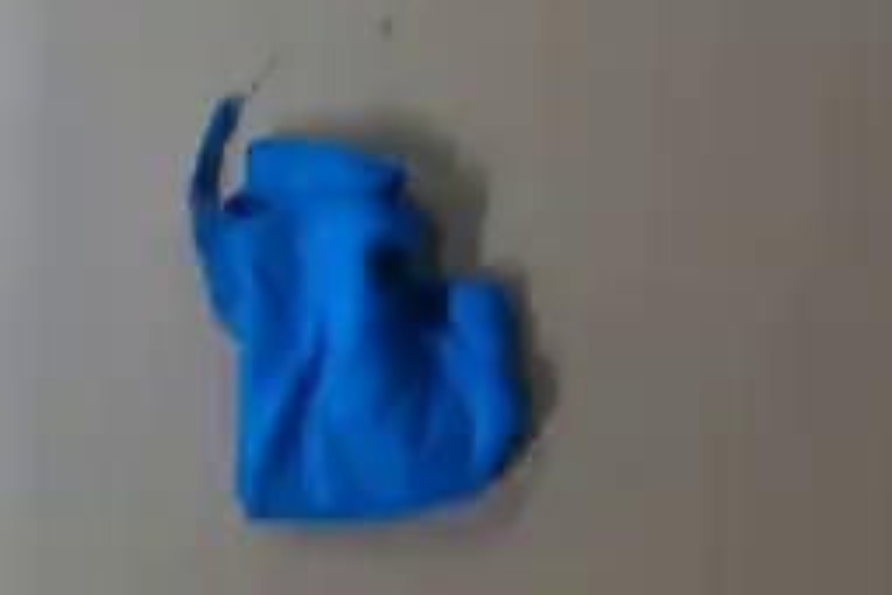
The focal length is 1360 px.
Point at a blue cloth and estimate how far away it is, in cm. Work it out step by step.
Pixel: (379, 369)
Edge pixels: (332, 145), (396, 517)
Size in the image = sqrt((396 - 332)^2 + (517 - 145)^2) = 377 px
Actual size: about 14.3 cm
Distance = focal length * actual size / size in the image = 1360 * 14.3 / 377 = 51.6 cm
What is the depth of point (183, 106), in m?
0.499
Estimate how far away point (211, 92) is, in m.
0.498
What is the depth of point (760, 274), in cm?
53.5
